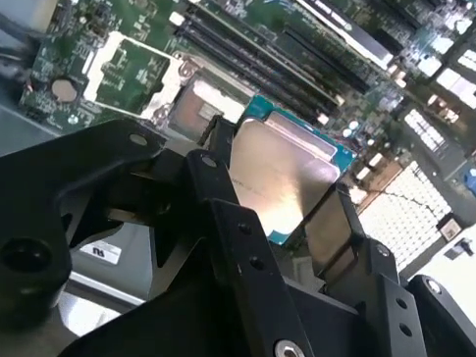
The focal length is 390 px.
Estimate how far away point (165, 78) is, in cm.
32.1
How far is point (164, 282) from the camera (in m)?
0.10
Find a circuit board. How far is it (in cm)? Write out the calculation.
Pixel: (207, 28)
Edges: (43, 42), (430, 42)
Size in pixels = 430 - 43 = 387 px
Actual size ≈ 31.9 cm
Distance from the camera = focal length * actual size / size in pixels = 390 * 31.9 / 387 = 32.1 cm
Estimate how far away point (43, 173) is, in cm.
7.7
